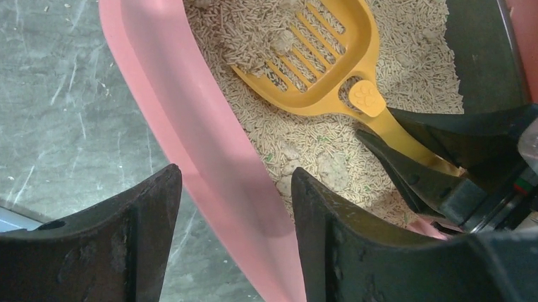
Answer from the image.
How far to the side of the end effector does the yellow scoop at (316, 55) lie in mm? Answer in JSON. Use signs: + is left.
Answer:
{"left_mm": -62}
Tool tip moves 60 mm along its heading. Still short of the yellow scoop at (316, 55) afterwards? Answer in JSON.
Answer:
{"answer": true}
